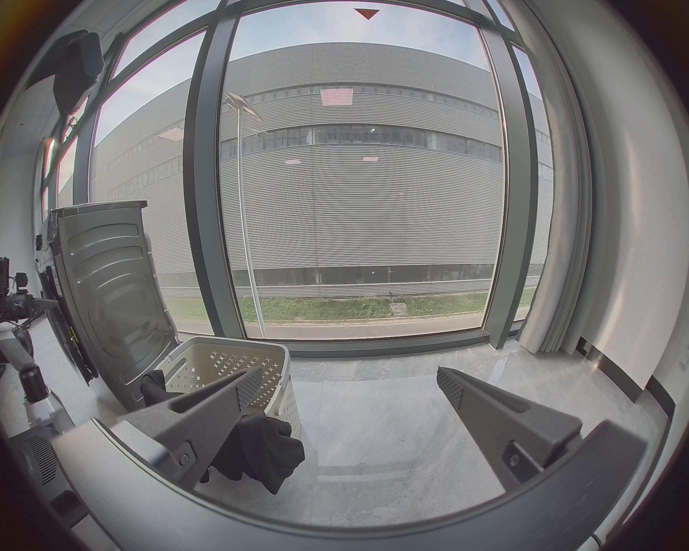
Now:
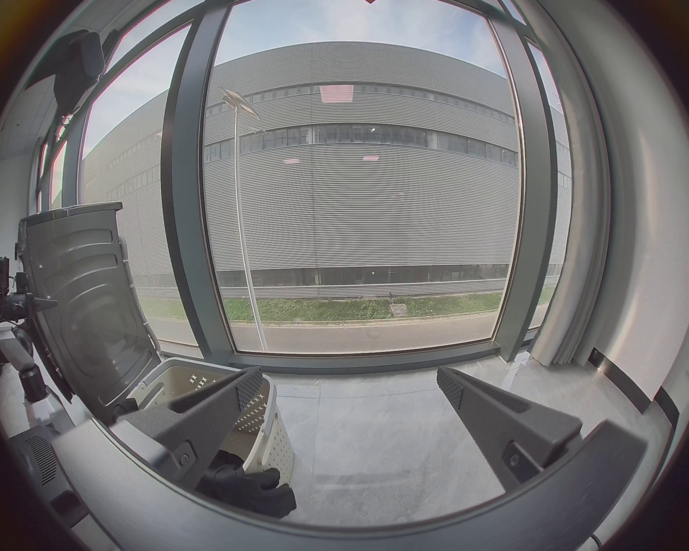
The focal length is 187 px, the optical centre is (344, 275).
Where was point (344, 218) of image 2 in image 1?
[345, 218]
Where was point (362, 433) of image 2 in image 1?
[362, 407]
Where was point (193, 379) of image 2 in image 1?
[213, 355]
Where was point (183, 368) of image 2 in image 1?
[205, 345]
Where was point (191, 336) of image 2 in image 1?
[209, 328]
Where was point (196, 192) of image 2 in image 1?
[214, 194]
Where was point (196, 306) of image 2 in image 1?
[214, 295]
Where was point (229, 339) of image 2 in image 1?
[240, 327]
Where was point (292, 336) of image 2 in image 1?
[299, 323]
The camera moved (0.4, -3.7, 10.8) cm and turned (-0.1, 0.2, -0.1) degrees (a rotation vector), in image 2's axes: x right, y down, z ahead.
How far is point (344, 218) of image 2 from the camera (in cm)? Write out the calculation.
Match in image 1: (345, 218)
Lens distortion: small
Corrected for the turn = (345, 218) rotated by (0.1, -0.2, 0.1) degrees = (344, 218)
Shift in x = 344 − 344 = 0 px, too small to triangulate
Depth by eye ≈ 66.7 cm
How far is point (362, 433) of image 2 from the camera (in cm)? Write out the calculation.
Match in image 1: (362, 407)
Lens distortion: too large to triangulate
Depth by eye ≈ 52.5 cm
